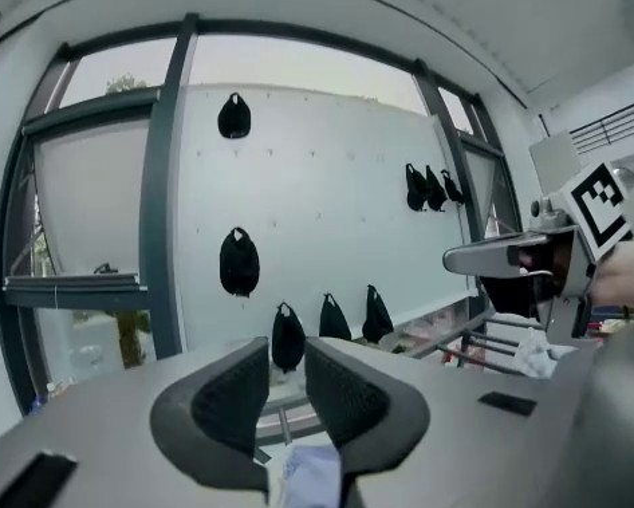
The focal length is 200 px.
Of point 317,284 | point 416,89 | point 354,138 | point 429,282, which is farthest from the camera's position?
point 416,89

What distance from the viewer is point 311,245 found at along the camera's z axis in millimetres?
826

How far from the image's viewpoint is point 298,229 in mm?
809

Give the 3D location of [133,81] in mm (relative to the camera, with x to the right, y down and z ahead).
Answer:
(-905, -885, 559)

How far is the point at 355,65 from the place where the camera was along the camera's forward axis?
1037 mm

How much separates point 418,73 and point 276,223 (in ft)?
5.44

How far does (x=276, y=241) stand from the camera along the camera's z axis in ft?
2.54

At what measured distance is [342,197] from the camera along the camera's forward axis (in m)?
0.89

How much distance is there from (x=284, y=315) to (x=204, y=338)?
318mm

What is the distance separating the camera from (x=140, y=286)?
0.52 meters

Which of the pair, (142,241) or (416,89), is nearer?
(142,241)

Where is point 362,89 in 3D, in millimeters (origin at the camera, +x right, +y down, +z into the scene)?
(315, -1000, 1026)

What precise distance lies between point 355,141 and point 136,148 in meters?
1.05

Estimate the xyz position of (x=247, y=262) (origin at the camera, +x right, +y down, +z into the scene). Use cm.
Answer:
(-24.0, 3.0, 67.2)

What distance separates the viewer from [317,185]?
2.784ft

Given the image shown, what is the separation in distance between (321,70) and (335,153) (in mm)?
603

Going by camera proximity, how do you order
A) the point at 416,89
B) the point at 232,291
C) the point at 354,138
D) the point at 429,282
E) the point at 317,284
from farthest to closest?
the point at 416,89, the point at 429,282, the point at 354,138, the point at 317,284, the point at 232,291

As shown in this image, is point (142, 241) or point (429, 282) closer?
point (142, 241)

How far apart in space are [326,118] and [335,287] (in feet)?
2.66

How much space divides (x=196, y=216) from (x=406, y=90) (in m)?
1.63

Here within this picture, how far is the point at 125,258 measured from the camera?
599mm

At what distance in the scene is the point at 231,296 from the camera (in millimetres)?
704

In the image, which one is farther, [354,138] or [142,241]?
[354,138]
